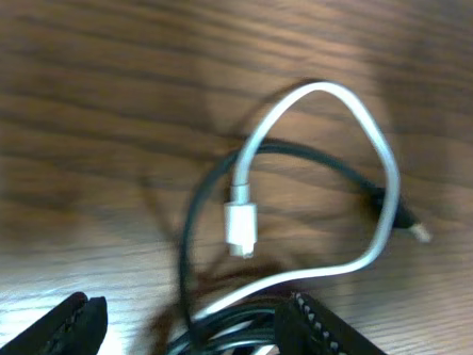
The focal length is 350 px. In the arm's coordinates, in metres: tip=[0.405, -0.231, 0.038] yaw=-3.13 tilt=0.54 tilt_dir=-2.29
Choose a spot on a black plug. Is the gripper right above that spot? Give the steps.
Black plug: at (406, 222)
Spot straight below the gripper: (146, 271)
Offset right in the picture ≈ 0.134 m
Offset up in the picture ≈ 0.015 m
Picture right, in the arm's axes = (cos(yaw), sin(yaw)) = (cos(-3.13), sin(-3.13)) = (-1.000, -0.012)
Picture up, in the arm's axes = (-sin(yaw), cos(yaw)) = (0.012, -1.000)
Move = offset right × picture right + offset up × picture up = 0.134 × (-1.000, -0.012) + 0.015 × (0.012, -1.000) = (-0.134, -0.017) m
New position = tip + move = (0.405, -0.231) + (-0.134, -0.017) = (0.271, -0.248) m
Distance to move = √((-0.134)² + (-0.017)²) = 0.135 m
Lined up (within 0.02 m)? 0.135 ≥ 0.02, so no
